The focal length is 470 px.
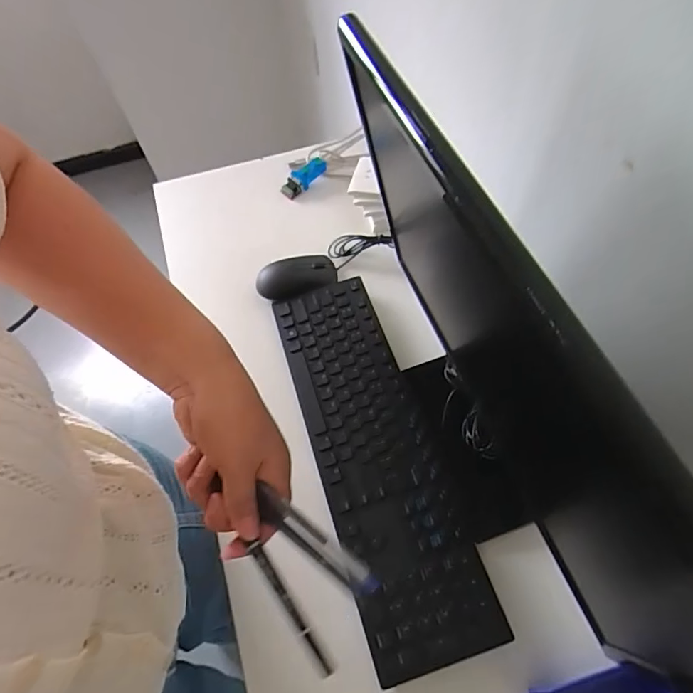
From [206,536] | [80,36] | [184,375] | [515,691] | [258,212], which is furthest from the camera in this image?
[80,36]

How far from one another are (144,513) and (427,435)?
0.291 metres

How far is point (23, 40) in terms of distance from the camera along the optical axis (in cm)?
127.6

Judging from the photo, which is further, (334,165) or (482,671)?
(334,165)

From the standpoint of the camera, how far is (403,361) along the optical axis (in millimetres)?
639

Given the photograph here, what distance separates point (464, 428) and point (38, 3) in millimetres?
1386

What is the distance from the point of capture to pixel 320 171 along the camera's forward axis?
0.779m

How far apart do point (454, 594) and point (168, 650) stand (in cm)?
25.1

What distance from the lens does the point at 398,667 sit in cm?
42.0

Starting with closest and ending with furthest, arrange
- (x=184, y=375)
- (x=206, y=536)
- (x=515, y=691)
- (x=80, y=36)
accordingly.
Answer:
(x=184, y=375)
(x=515, y=691)
(x=206, y=536)
(x=80, y=36)

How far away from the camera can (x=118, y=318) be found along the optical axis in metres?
0.324

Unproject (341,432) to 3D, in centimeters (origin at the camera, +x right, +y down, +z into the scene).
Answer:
(-0.5, 9.7, 53.4)

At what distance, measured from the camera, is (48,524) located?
0.208 metres

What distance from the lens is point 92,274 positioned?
12.60 inches

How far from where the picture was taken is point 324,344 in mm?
594

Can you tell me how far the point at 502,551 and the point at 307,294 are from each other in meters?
0.381

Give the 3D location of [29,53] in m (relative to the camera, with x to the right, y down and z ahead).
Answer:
(-0.880, -0.813, 1.305)

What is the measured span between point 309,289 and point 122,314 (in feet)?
1.101

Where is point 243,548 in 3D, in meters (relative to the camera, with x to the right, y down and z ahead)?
(-0.073, 0.143, 0.333)

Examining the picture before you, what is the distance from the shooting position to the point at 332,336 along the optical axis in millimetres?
599

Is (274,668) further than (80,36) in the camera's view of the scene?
No

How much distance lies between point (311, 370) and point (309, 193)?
34.9 cm
